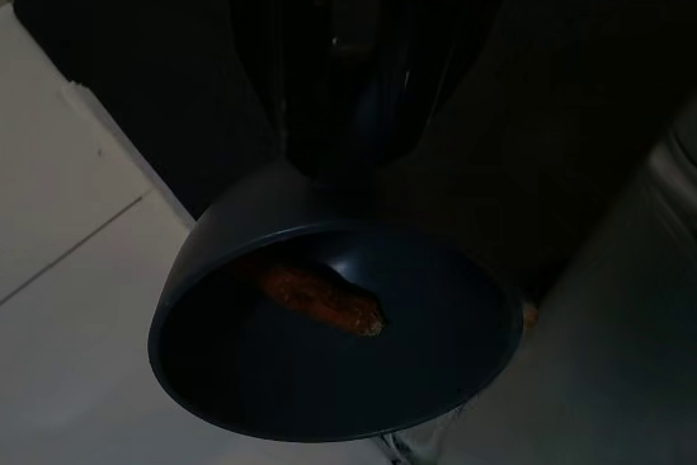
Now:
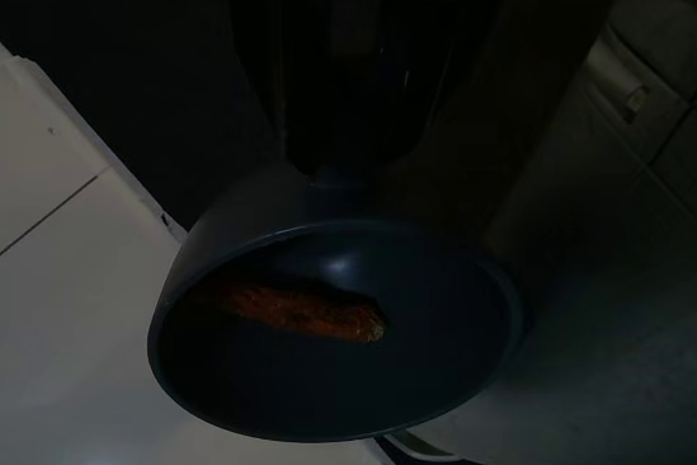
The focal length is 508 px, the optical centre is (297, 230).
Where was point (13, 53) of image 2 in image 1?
[69, 80]
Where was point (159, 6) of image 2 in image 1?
[206, 40]
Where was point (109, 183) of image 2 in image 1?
[152, 205]
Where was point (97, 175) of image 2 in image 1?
[141, 197]
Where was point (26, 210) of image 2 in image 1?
[72, 227]
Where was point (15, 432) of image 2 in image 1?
[50, 444]
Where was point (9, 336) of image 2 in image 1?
[50, 348]
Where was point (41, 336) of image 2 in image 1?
[80, 350]
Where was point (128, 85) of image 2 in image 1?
[175, 112]
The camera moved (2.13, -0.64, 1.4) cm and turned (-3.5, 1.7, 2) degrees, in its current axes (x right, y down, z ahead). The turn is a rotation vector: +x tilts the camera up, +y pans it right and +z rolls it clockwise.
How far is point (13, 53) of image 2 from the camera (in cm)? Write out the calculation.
Same point in image 1: (69, 80)
Lens distortion: small
Corrected for the turn = (69, 80) rotated by (3.5, -1.7, -2) degrees = (40, 52)
Parallax in x = 40 - 13 = 27 px
Pixels from centre = 40 - 297 = -257 px
Depth = (focal length * move right - pixels from centre * move ahead) / parallax = (508 * 2.13 - (-257) * 1.4) / 27 = (1082.04 - (-359.8)) / 27 = 1441.84 / 27 = 53.4 cm
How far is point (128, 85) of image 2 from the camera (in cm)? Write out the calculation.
Same point in image 1: (175, 112)
Lens distortion: small
Corrected for the turn = (175, 112) rotated by (3.5, -1.7, -2) degrees = (152, 82)
Parallax in x = 152 - 128 = 24 px
Pixels from centre = 152 - 297 = -145 px
Depth = (focal length * move right - pixels from centre * move ahead) / parallax = (508 * 2.13 - (-145) * 1.4) / 24 = (1082.04 - (-203)) / 24 = 1285.04 / 24 = 53.5 cm
